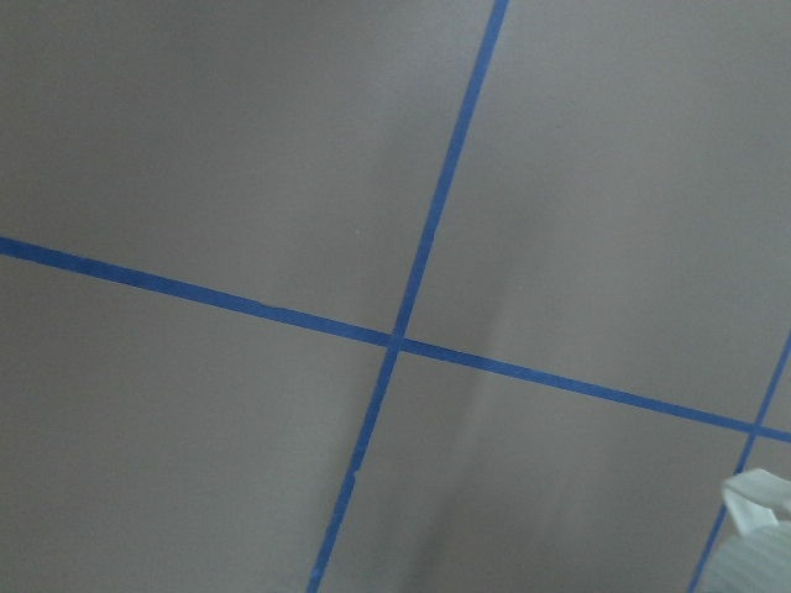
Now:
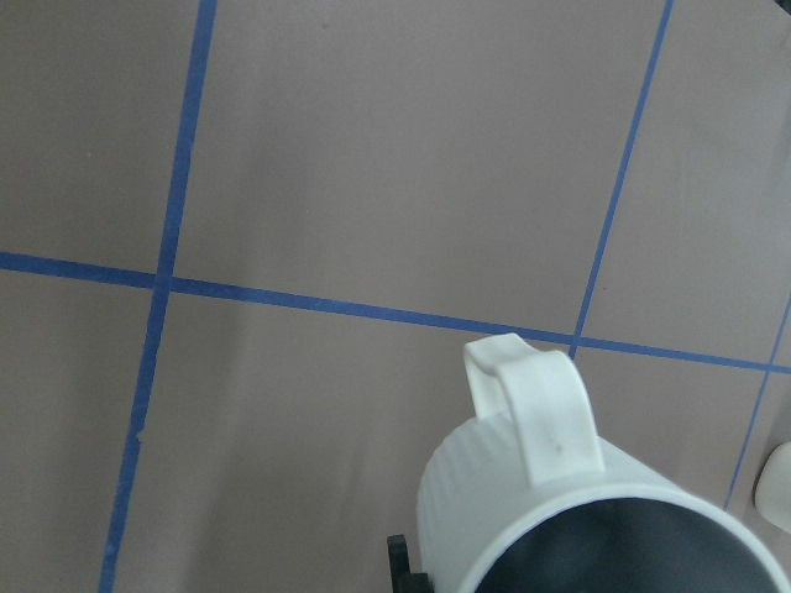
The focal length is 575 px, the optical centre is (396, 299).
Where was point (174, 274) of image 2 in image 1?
[405, 336]
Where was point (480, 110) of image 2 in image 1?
[686, 201]
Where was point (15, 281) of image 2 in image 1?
[286, 331]
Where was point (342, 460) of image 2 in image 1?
[519, 521]
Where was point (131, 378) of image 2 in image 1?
[358, 423]
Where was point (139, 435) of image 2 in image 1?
[355, 473]
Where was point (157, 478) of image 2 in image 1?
[364, 514]
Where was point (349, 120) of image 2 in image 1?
[567, 208]
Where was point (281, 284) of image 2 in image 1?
[489, 351]
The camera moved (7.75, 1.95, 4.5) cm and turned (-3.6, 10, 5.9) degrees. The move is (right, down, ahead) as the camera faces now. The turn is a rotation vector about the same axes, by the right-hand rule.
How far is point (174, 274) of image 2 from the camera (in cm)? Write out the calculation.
Same point in image 1: (405, 336)
Lens distortion: small
Corrected for the turn = (405, 336) rotated by (3.6, -10, -5.9) degrees = (306, 304)
Disparity in x = 306 - 174 = 132 px
Pixels from centre = 306 - 396 = -90 px
Depth = (focal length * move right - pixels from centre * move ahead) / disparity = (575 * 7.75 - (-90) * 4.5) / 132 = (4456.25 - (-405)) / 132 = 4861.25 / 132 = 36.8 cm
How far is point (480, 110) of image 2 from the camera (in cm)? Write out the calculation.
Same point in image 1: (686, 201)
Lens distortion: small
Corrected for the turn = (686, 201) rotated by (3.6, -10, -5.9) degrees = (560, 148)
Disparity in x = 560 - 480 = 80 px
Pixels from centre = 560 - 396 = 164 px
Depth = (focal length * move right - pixels from centre * move ahead) / disparity = (575 * 7.75 - 164 * 4.5) / 80 = (4456.25 - 738) / 80 = 3718.25 / 80 = 46.5 cm
